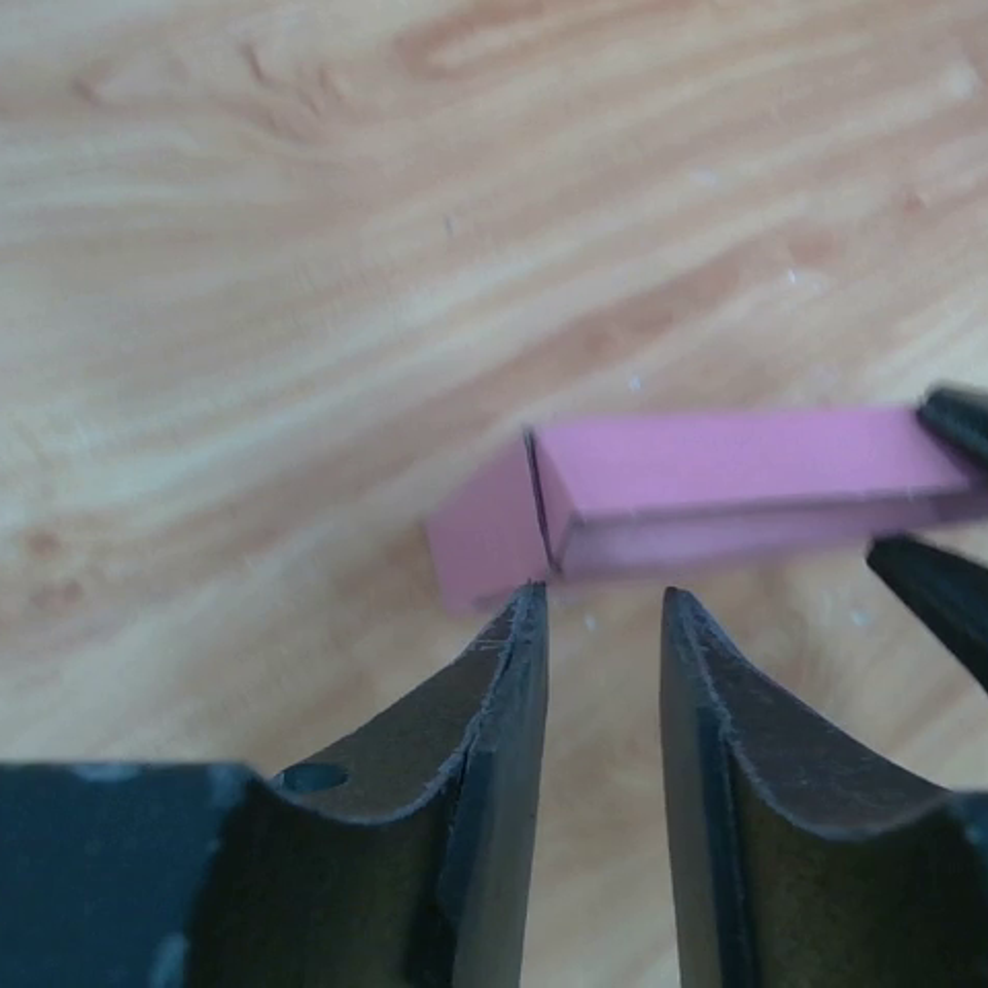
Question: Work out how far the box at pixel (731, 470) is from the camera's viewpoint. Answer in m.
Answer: 0.15

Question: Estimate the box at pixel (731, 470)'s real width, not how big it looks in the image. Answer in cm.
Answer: 3

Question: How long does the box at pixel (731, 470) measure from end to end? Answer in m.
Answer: 0.11

